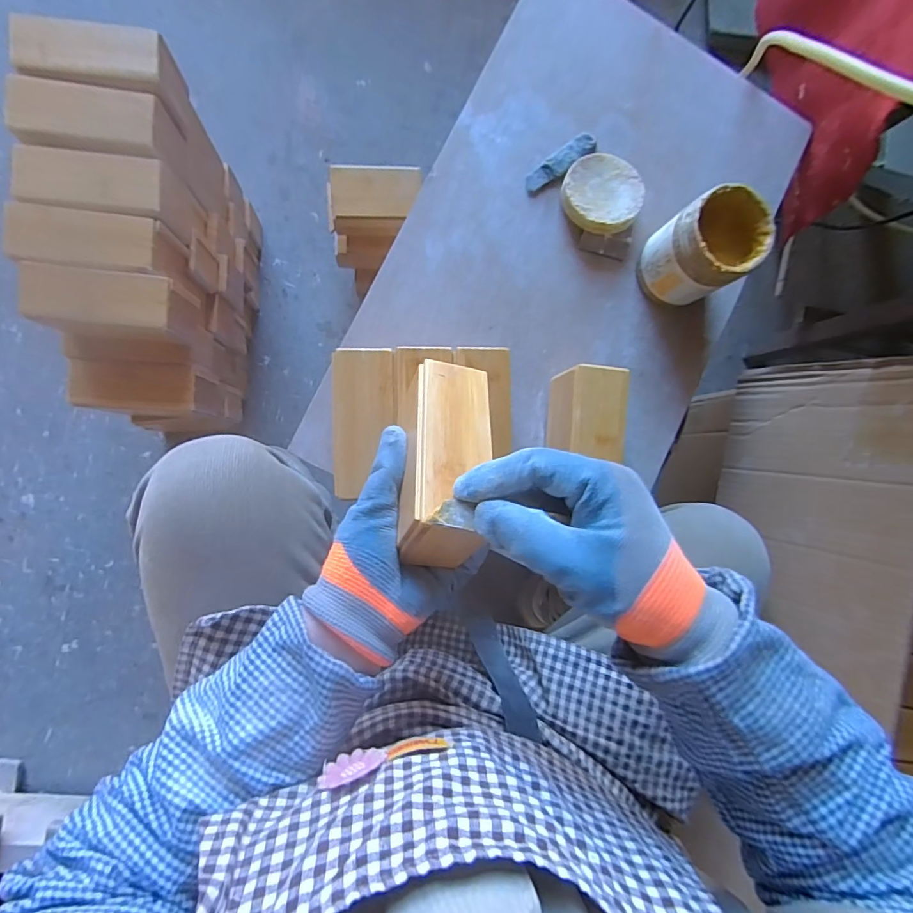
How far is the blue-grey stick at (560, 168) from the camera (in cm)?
51.4
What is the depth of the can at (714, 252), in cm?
48.3
